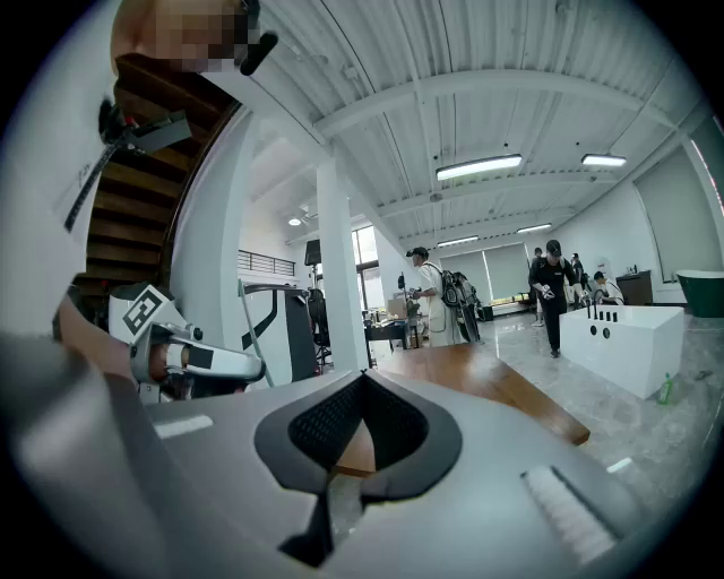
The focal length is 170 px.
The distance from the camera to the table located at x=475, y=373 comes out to 2.0 feet.
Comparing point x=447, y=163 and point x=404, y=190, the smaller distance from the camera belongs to point x=447, y=163.
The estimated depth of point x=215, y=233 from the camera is 2.4 feet.
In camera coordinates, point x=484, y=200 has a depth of 9.5 feet.
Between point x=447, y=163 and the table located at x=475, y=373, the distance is 8.5 feet.
